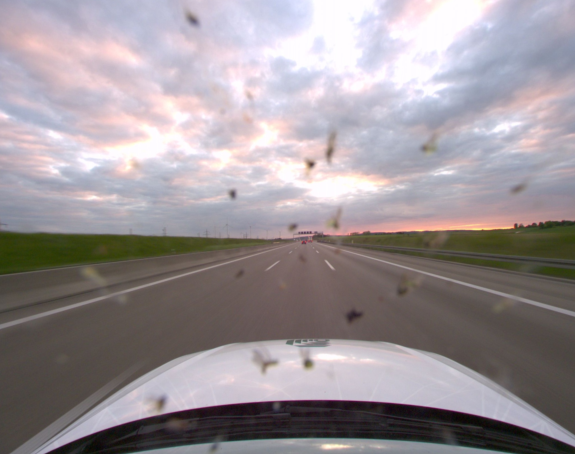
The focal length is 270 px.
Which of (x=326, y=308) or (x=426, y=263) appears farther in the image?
(x=426, y=263)

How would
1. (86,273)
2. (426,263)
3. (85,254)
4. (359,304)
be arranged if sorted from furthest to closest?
(85,254) → (426,263) → (86,273) → (359,304)

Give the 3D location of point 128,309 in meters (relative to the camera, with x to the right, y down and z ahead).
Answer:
(-3.63, 1.87, 6.33)

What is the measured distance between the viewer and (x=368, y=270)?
493 inches

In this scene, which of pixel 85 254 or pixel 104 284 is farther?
pixel 85 254

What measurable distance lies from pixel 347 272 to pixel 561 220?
10.7 m

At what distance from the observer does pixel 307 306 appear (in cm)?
591

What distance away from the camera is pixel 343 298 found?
661 centimetres

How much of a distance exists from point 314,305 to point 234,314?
1784mm

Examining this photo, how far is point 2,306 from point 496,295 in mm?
11852

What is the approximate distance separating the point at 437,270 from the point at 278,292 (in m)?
8.18

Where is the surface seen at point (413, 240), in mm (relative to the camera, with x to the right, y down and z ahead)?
(14317, 1523, 29391)

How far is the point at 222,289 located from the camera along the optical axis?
854 centimetres

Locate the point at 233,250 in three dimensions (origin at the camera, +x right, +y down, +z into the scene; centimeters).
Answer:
(-507, 222, 2588)

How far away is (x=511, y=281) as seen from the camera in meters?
8.48

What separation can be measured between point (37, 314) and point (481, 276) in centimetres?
1335

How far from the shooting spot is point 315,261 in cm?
1855

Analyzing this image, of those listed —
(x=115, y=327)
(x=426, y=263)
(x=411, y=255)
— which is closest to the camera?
(x=115, y=327)

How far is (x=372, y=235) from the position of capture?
5156 cm

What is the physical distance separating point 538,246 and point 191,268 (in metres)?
18.3

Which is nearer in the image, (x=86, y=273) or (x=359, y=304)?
(x=359, y=304)

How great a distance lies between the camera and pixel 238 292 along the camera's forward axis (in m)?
7.87

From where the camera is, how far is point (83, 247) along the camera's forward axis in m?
38.2
